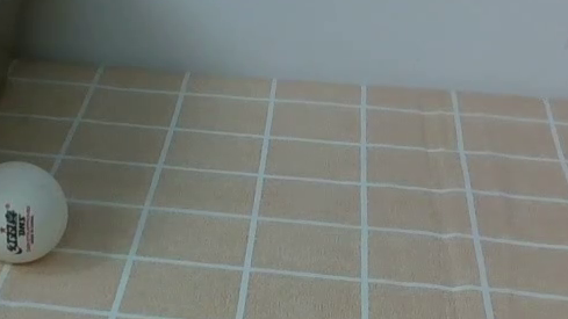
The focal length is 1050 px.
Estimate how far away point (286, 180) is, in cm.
48.9
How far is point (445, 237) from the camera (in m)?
0.453
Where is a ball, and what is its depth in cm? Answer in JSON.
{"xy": [13, 205], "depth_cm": 40.1}
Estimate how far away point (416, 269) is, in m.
0.432
